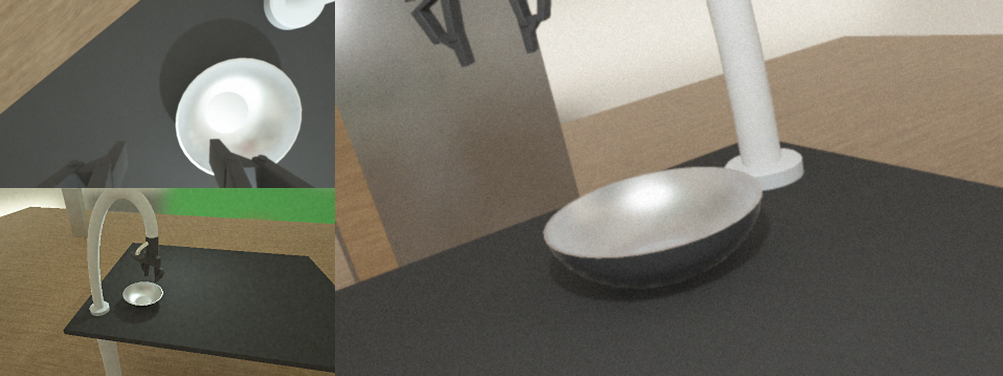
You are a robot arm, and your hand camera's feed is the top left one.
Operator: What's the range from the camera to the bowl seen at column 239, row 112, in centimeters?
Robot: 32.1 cm.
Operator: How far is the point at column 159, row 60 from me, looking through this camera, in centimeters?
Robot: 30.5 cm.
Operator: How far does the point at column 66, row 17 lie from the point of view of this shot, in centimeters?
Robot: 102.1 cm.
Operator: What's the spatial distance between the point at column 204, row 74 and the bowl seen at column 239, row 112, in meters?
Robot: 0.111 m.
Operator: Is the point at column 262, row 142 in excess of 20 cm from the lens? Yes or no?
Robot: Yes.
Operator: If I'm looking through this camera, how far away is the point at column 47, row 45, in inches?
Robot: 41.3 in.
